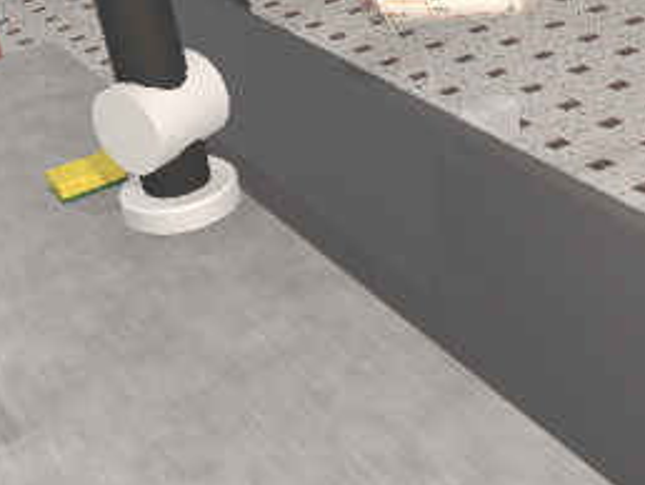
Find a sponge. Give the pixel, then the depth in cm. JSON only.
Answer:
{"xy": [86, 176], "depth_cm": 159.4}

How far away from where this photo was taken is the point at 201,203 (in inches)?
57.85

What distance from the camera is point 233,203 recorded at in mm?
1507

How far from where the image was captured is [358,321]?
4.189 ft

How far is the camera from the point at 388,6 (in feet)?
3.729

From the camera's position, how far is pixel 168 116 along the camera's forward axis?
141.7cm

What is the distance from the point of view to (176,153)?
1.455 m
